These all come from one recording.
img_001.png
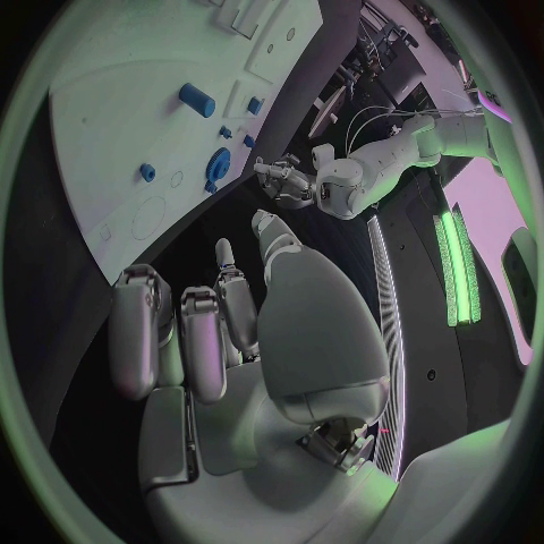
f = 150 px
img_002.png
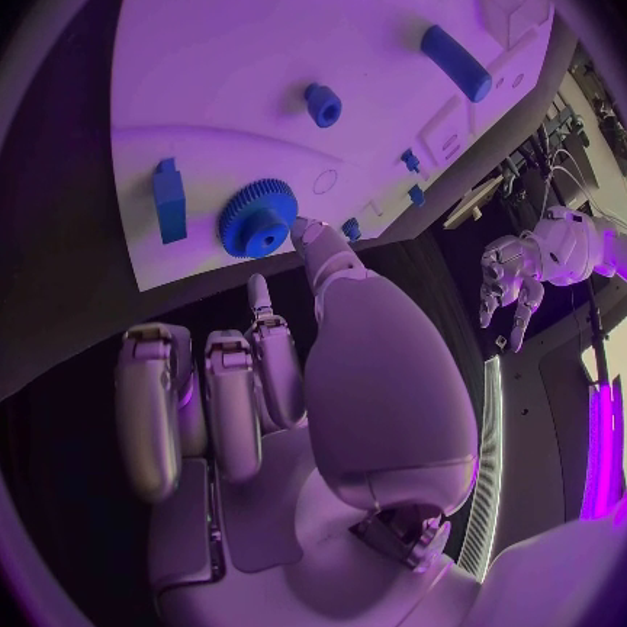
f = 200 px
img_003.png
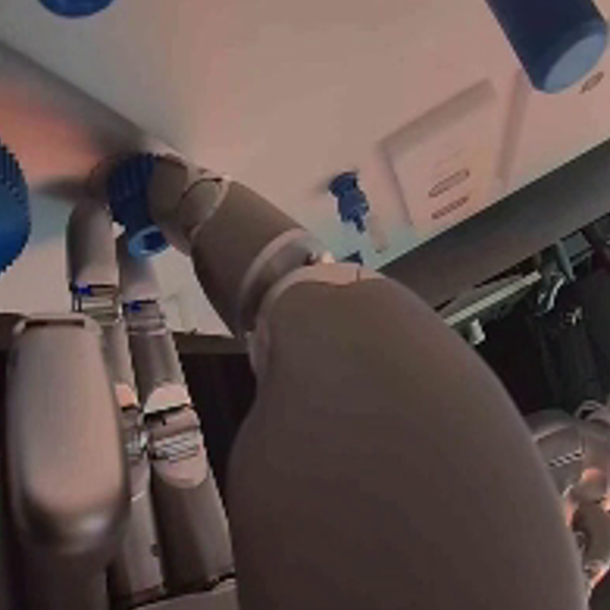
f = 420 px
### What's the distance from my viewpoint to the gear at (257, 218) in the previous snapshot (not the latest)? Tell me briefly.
11.6 cm.

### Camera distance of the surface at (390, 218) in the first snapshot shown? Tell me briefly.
The surface at (390, 218) in the first snapshot shown sits about 205.9 cm away.

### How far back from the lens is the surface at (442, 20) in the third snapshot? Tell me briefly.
It's about 11.5 cm away.

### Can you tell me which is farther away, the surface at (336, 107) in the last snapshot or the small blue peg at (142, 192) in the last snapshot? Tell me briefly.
My answer is the surface at (336, 107) in the last snapshot.

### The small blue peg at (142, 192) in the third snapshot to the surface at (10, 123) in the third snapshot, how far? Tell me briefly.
About 3.9 cm, straight-line.

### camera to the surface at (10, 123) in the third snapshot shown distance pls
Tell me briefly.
It's roughly 8.3 cm from the lens.

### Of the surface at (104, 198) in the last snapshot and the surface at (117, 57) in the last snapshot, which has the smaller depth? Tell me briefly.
That would be the surface at (117, 57) in the last snapshot.

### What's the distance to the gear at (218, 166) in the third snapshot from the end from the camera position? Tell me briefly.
Somewhere near 24.9 cm.

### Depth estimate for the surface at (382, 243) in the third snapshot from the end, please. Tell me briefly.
I'd say 193.5 cm.

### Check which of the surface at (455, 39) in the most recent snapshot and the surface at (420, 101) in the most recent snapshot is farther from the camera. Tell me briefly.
The surface at (420, 101) in the most recent snapshot is the farther one.

